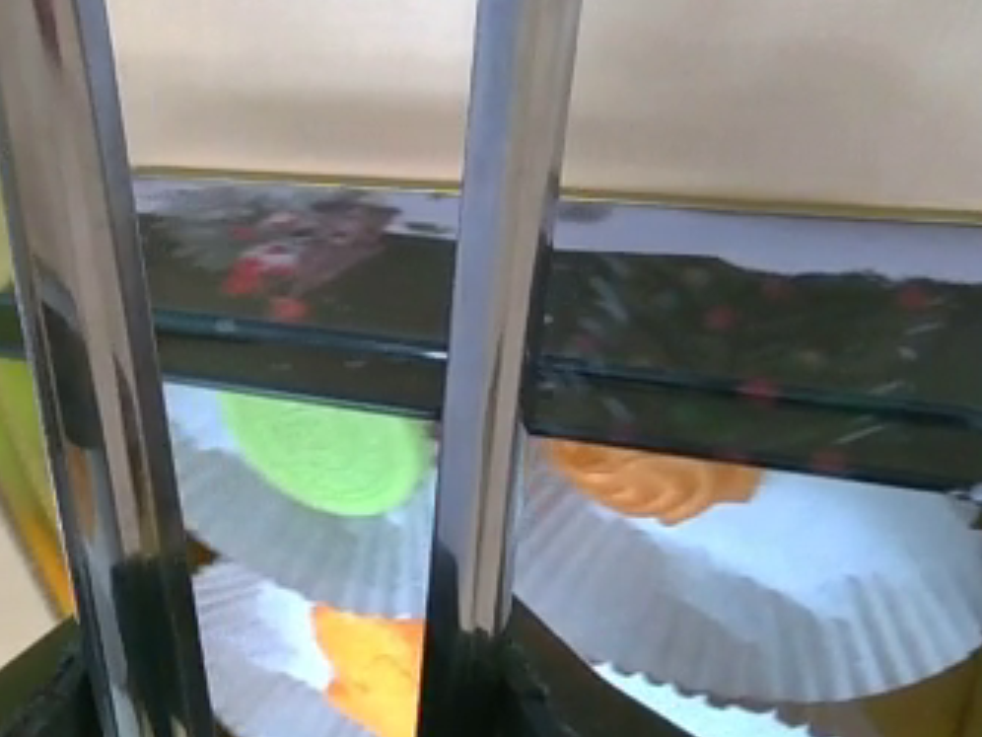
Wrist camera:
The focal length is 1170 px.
<question>Going sideways from the right border of the picture to the orange swirl at pixel column 640, row 483, would the path cross the green cookie at pixel column 335, row 460's horizontal position?
A) yes B) no</question>
<answer>B)</answer>
<question>If a hook dragged the green cookie at pixel column 335, row 460 horizontally until it reached the nearer side edge of the picture, would it move left or right?
A) left B) right</question>
<answer>A)</answer>
